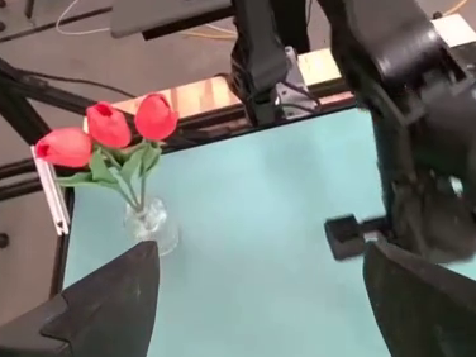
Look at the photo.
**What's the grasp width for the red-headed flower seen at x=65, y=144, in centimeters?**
approx. 3.0cm

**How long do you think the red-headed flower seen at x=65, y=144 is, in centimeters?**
approx. 4.3cm

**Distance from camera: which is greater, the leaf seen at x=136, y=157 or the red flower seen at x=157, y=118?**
the leaf

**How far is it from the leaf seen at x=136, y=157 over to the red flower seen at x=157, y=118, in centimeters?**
approx. 7.3cm

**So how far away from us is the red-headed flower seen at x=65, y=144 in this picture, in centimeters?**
approx. 33.4cm

